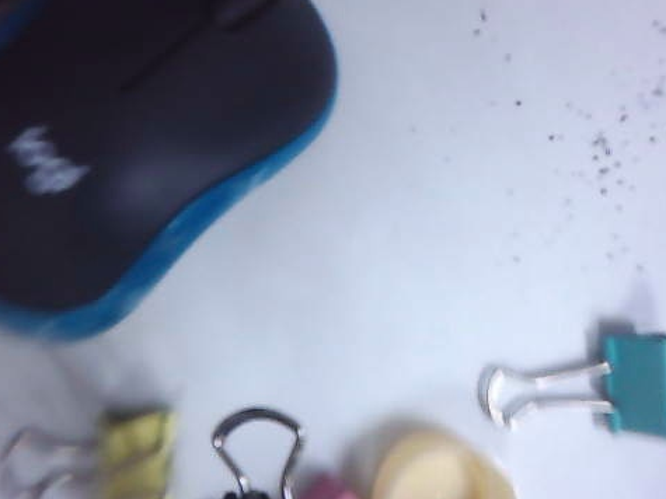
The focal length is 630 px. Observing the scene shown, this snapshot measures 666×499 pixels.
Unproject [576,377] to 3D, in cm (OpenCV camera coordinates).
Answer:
(6.4, 3.4, 17.0)

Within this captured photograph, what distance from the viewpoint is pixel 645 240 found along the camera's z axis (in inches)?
6.92

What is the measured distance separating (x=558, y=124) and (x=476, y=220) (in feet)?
0.114

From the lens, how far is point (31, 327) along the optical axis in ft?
0.378

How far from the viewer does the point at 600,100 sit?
173 mm

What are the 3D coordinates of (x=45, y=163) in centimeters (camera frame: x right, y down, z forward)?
(-4.7, -1.4, 10.4)

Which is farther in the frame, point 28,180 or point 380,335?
point 380,335

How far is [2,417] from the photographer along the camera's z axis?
0.136 meters

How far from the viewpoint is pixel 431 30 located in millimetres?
162

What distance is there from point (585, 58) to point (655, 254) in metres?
0.056

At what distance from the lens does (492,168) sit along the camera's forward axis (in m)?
0.165

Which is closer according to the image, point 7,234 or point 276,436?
point 7,234

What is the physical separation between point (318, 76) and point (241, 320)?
58 mm

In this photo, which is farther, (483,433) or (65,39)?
(483,433)

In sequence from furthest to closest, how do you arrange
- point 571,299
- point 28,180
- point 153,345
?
point 571,299
point 153,345
point 28,180

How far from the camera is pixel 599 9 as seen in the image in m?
0.174

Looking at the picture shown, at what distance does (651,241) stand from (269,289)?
0.105m

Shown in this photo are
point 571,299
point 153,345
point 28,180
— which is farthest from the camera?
point 571,299

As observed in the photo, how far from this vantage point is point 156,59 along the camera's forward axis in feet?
0.373

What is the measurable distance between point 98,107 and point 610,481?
0.514 ft

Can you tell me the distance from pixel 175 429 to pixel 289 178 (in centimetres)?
6.4

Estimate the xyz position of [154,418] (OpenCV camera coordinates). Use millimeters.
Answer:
(-39, 38, 140)

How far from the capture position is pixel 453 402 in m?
0.161
